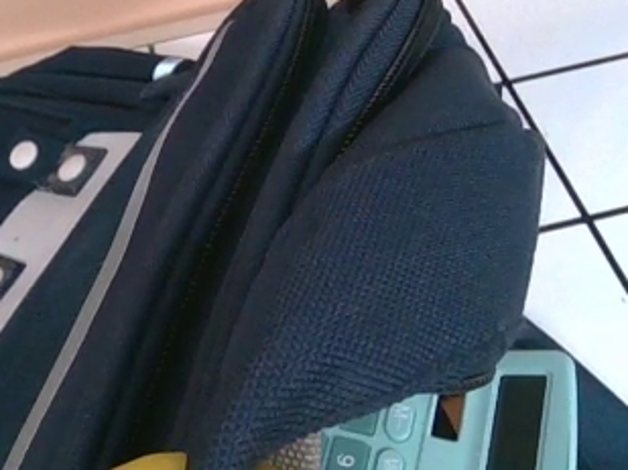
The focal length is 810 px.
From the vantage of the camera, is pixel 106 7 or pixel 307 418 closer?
pixel 307 418

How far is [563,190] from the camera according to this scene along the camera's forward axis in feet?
1.479

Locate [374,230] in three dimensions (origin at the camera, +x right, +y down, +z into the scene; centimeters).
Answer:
(0.7, -0.1, 9.9)

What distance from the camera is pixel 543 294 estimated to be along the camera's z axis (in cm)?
41.6

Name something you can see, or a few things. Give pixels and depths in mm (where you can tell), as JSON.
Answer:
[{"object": "bag", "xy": [151, 239]}, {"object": "calculator", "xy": [519, 452], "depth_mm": 311}]

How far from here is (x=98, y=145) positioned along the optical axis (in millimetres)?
369

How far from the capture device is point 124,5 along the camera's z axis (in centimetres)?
53.0

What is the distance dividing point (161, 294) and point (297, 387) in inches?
1.46

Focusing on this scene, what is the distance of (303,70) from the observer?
127mm

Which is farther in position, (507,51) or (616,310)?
(507,51)

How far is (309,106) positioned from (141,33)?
0.445m

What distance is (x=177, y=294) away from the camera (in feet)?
0.386

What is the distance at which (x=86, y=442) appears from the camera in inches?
4.35

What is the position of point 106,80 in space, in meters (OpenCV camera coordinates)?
(-0.108, -0.080, 0.406)

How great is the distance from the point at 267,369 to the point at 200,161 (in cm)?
4.5

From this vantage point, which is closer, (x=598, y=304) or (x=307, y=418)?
(x=307, y=418)

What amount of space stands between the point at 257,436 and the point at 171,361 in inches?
1.41

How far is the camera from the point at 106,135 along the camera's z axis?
0.375 m
